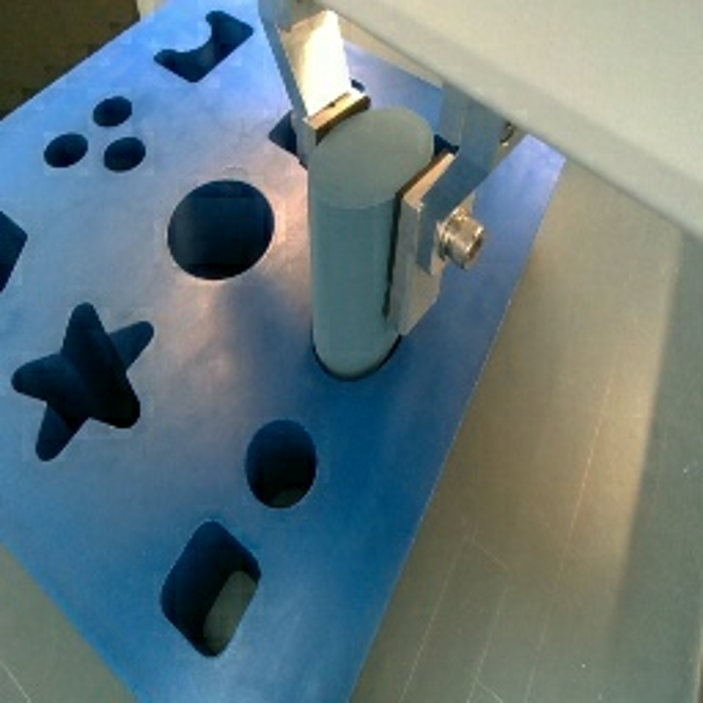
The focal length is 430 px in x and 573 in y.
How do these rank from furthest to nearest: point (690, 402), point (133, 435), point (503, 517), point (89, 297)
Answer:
point (690, 402)
point (503, 517)
point (89, 297)
point (133, 435)

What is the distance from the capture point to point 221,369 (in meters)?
0.150

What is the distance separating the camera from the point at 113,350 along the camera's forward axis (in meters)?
0.159

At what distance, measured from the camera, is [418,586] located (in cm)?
17.1

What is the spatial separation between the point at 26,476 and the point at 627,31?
16.7cm

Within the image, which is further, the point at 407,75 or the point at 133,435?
the point at 407,75

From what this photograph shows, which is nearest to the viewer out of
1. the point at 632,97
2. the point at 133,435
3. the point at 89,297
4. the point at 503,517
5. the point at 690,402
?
the point at 632,97

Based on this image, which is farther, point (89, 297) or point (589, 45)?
point (89, 297)

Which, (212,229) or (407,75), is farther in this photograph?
(407,75)

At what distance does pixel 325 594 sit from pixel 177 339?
8.4 centimetres

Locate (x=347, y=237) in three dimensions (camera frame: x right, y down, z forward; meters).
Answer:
(0.001, -0.024, 0.115)

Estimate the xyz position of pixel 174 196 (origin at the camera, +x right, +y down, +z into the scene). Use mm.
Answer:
(-72, -51, 183)

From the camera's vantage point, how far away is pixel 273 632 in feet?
0.383

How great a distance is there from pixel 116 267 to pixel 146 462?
0.214 ft

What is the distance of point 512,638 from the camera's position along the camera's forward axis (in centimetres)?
16.5

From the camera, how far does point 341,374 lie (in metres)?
0.151

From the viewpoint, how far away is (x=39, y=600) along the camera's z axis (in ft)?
0.533

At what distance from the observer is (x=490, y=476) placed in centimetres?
19.2

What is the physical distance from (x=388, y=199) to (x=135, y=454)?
9.7 centimetres

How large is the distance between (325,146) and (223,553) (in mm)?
104

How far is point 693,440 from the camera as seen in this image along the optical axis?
204 millimetres

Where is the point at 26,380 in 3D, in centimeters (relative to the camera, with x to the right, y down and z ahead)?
(-11.1, 0.7, 14.9)

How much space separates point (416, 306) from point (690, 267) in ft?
0.726
